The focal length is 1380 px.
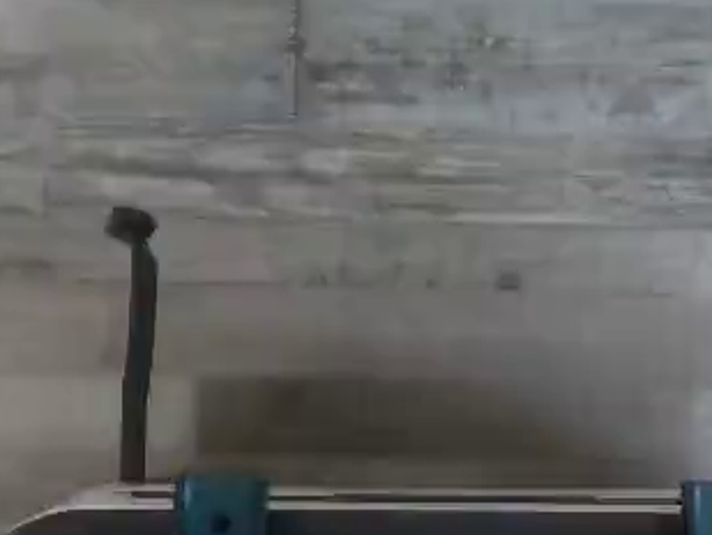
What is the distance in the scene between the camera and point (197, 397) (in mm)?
989

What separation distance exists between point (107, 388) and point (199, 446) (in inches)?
3.06

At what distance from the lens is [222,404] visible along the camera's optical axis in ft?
3.241

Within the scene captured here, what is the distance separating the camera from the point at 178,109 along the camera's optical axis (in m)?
0.994

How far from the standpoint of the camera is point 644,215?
38.57 inches

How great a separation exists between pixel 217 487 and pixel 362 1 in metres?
0.465

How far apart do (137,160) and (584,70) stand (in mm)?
324

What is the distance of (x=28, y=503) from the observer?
0.990m

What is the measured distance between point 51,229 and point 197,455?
0.629 ft

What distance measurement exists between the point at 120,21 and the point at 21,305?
21.4 cm

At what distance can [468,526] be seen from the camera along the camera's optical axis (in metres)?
0.653

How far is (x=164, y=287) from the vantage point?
39.04 inches

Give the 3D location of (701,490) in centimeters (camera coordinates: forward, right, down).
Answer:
(63.1, 15.8, 10.1)

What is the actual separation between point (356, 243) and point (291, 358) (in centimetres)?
9.4

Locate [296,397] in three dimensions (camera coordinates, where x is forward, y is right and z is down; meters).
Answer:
(0.986, -0.043, 0.093)

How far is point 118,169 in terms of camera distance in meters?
0.995

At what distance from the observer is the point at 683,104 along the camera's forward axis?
0.983 meters

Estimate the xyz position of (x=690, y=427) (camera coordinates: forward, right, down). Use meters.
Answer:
(0.974, 0.236, 0.113)
